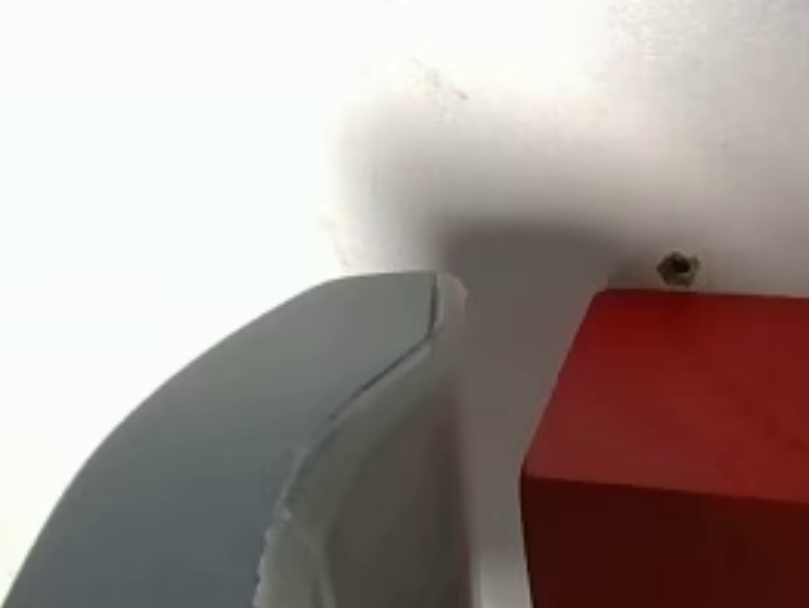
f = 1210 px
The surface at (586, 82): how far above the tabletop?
approx. 0.0 cm
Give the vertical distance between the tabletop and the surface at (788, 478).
approx. 3.7 cm
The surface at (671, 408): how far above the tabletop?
approx. 2.7 cm
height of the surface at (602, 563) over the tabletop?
approx. 4.1 cm
